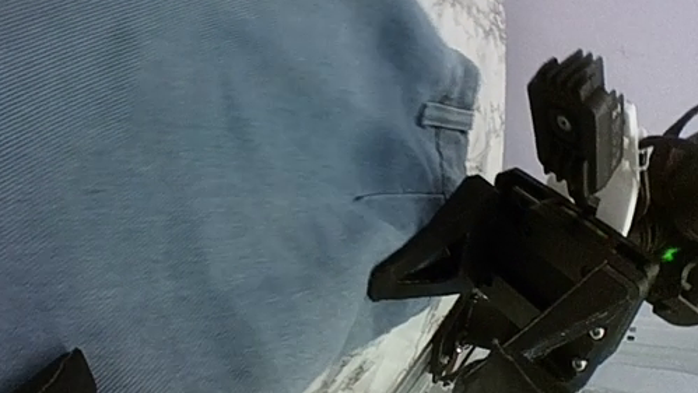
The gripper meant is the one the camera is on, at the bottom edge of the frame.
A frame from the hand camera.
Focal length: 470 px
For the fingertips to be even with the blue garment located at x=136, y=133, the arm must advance 2.2 inches.
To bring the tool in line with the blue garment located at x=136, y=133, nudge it left.
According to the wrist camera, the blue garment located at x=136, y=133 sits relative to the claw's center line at 1.4 inches up.
